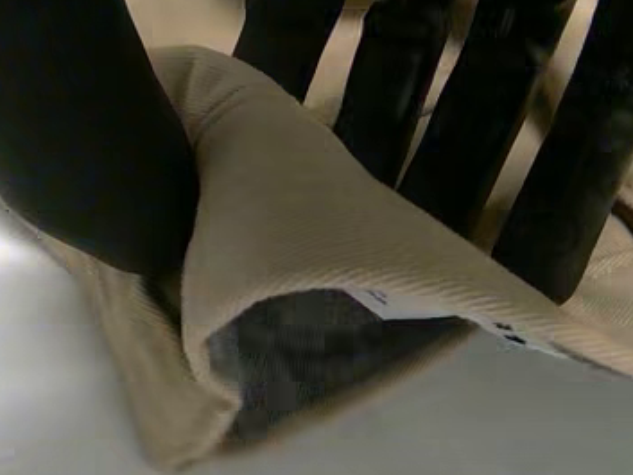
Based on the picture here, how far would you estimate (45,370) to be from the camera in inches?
4.75

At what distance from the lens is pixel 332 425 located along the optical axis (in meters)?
0.141

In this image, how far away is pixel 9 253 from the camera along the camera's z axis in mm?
135

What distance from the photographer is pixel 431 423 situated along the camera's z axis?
15.5 cm

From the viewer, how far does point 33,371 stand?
4.69 inches

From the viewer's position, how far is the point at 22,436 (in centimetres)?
10.9

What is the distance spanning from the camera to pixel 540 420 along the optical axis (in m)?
0.174

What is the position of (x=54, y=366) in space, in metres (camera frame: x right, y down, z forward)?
(-0.046, 0.023, 0.122)

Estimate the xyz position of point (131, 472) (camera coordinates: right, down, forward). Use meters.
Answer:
(-0.030, 0.038, 0.113)

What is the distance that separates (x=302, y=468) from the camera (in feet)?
0.424

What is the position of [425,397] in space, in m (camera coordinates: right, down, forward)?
(0.025, 0.037, 0.161)

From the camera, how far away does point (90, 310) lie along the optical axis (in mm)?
133
